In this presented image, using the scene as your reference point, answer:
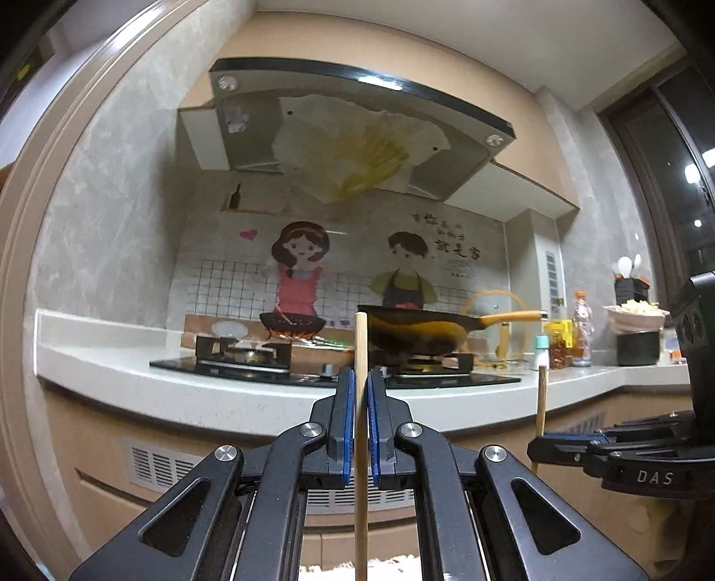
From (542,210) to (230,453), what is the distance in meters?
1.331

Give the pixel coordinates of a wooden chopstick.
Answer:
(361,402)

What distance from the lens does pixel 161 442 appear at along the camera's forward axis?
26.0 cm

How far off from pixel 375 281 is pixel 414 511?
2.455 ft

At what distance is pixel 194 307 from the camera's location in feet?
2.620

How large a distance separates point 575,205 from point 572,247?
0.191 meters

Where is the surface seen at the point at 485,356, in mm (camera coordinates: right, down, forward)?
(507, 218, 1007)

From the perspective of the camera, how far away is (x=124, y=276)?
488mm

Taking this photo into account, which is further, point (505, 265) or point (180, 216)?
point (505, 265)

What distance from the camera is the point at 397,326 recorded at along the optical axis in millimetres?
591

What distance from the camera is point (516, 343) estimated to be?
1010mm

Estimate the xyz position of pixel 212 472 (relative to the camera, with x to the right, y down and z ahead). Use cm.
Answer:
(-3.9, 4.5, 5.5)

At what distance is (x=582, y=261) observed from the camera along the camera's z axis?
2.860ft

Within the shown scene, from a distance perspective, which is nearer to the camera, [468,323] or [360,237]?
[468,323]

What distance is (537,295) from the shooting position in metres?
0.940

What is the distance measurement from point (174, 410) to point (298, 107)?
76.9cm

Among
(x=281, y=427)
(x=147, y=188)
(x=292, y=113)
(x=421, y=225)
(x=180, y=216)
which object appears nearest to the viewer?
(x=281, y=427)

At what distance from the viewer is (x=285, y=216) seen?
3.005 feet
